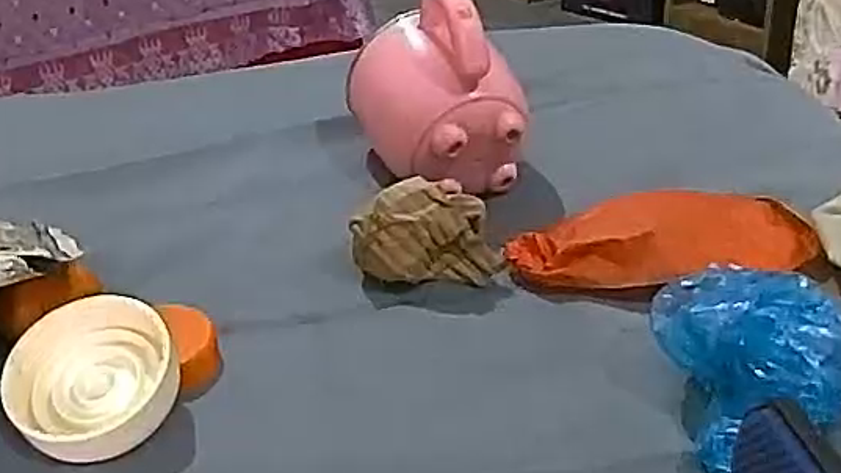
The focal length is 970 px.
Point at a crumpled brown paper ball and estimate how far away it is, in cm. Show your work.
Position in the image: (420, 232)
Endpoints: (349, 234), (484, 231)
Size in the image = √((484 − 349)² + (234 − 231)²) = 135 px
True size ≈ 5.5 cm
Depth = focal length × true size / size in the image = 970 × 5.5 / 135 = 39.5 cm
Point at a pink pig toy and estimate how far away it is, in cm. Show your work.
Position in the image: (439, 99)
Endpoints: (388, 23), (487, 196)
Size in the image = √((487 − 388)² + (196 − 23)²) = 199 px
True size ≈ 9.4 cm
Depth = focal length × true size / size in the image = 970 × 9.4 / 199 = 45.8 cm
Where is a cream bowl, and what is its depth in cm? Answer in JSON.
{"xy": [86, 378], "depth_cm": 30.9}
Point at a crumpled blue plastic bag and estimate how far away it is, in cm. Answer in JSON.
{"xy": [760, 346], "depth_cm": 27.8}
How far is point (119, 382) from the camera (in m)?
0.306
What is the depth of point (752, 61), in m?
0.623
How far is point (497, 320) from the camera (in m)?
0.367
